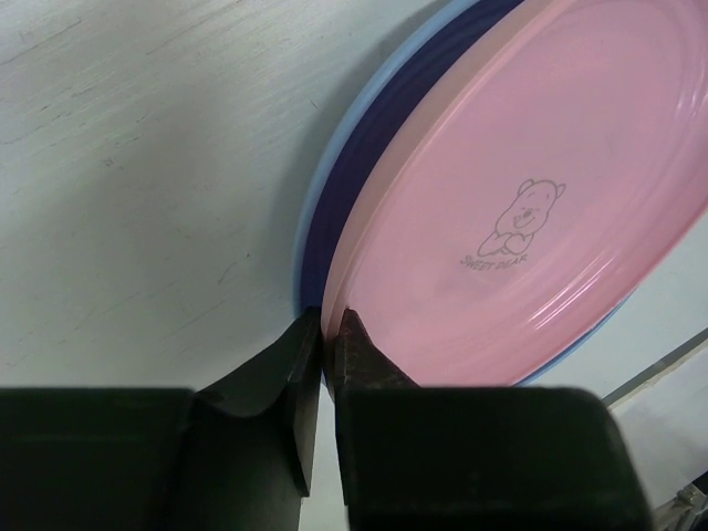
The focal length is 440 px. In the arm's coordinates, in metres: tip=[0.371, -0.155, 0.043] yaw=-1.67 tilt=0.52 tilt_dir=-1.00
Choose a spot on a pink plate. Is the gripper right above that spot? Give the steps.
Pink plate: pixel (544, 176)
Going straight down, the gripper lands at: (306, 281)
Offset right in the picture ≈ 0.089 m
Offset up in the picture ≈ 0.036 m
Picture right, in the arm's axes = (cos(yaw), sin(yaw)) = (cos(-1.67), sin(-1.67)) = (-0.099, -0.995)
Picture up, in the arm's axes = (-sin(yaw), cos(yaw)) = (0.995, -0.099)
Move = offset right × picture right + offset up × picture up = 0.089 × (-0.099, -0.995) + 0.036 × (0.995, -0.099) = (0.027, -0.092) m
Goal = tip + move = (0.371, -0.155) + (0.027, -0.092) = (0.398, -0.247) m
Length of the move = √(0.027² + (-0.092)²) = 0.096 m
Lined up (within 0.02 m)? 0.096 ≥ 0.02, so no
